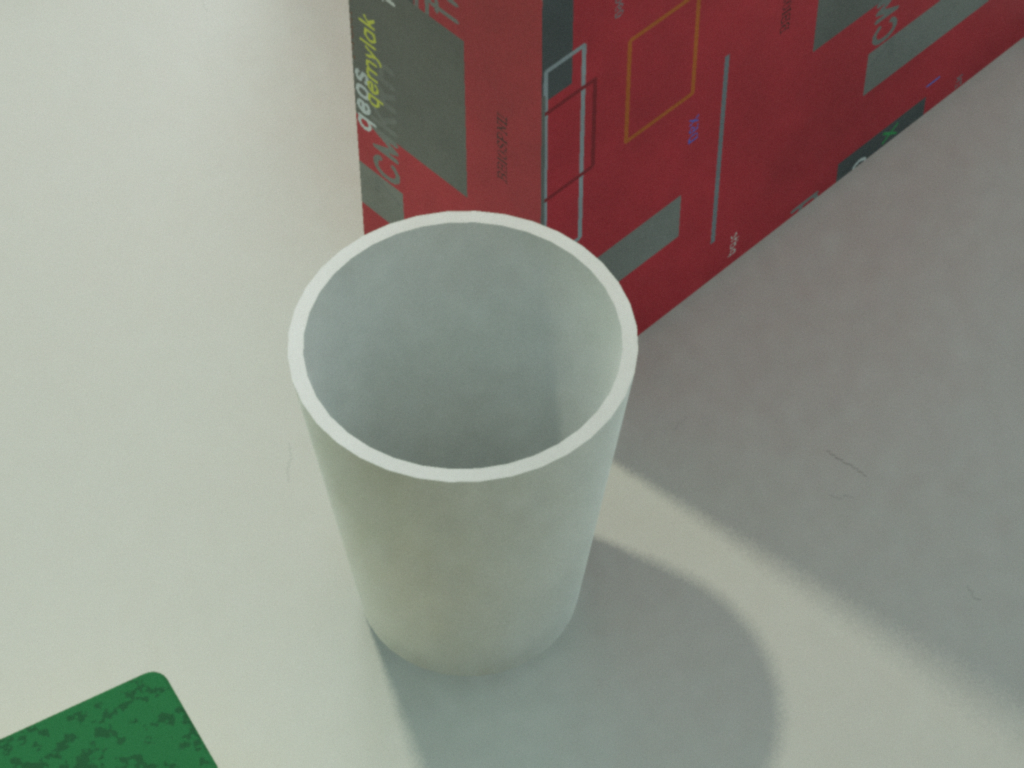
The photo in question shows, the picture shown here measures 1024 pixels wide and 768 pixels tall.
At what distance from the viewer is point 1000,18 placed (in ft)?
2.323

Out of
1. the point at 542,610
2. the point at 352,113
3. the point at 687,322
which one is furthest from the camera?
the point at 352,113

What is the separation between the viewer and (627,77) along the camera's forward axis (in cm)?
58.9

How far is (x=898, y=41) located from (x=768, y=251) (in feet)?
0.192

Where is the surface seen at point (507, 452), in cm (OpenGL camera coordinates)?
(-0.1, -1.5, -61.9)

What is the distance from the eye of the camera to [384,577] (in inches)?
22.78

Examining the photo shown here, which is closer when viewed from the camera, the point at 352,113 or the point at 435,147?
the point at 435,147

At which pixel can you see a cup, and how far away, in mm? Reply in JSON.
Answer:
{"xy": [464, 391], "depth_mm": 608}

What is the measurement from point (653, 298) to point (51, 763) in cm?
18.8

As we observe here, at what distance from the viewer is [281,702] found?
602 mm

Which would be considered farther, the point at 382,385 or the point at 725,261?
the point at 725,261

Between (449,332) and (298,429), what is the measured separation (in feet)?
0.218

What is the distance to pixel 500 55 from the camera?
22.51 inches

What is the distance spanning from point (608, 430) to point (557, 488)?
15 mm

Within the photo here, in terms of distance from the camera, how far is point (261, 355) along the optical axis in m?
0.661

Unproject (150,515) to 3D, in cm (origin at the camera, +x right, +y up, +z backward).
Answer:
(-8.1, -2.9, -63.3)

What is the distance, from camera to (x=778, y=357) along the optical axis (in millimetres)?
661

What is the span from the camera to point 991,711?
60.0 centimetres
